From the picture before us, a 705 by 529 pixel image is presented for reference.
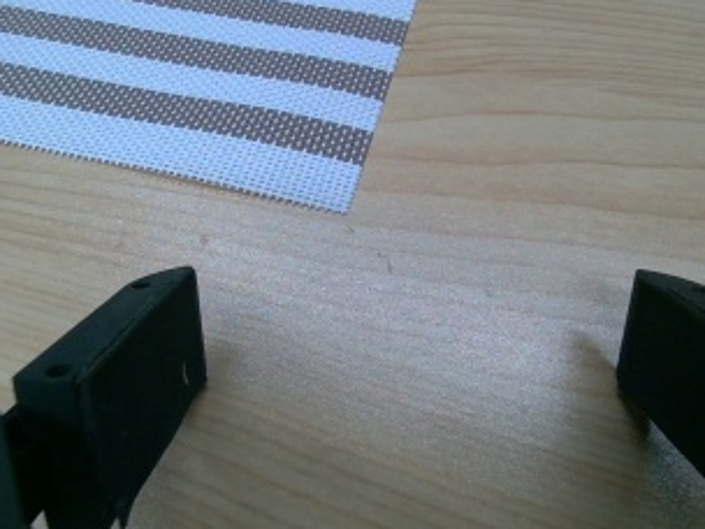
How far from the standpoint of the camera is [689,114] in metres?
0.13

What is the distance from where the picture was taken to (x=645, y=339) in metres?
0.08

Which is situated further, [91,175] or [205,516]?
[91,175]

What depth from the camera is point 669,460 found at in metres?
0.09

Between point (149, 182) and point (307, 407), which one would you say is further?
point (149, 182)

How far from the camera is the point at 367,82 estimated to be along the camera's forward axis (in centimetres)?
13.9

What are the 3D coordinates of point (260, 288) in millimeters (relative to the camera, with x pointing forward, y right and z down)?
(111, -20, 5)

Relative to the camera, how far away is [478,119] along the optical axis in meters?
0.13

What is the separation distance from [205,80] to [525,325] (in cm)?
10.6

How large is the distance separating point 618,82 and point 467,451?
11.0cm

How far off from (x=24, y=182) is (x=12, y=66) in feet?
0.14

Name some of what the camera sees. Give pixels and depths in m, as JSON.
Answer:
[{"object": "wooden table", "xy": [573, 156], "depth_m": 0.126}]

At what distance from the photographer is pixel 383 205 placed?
0.12 meters

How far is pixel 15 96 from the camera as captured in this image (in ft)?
0.46

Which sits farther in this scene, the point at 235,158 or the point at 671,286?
the point at 235,158

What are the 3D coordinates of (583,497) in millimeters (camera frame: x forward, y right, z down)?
(91, 42, 43)

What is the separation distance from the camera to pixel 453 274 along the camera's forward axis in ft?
0.37

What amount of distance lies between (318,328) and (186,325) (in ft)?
0.11
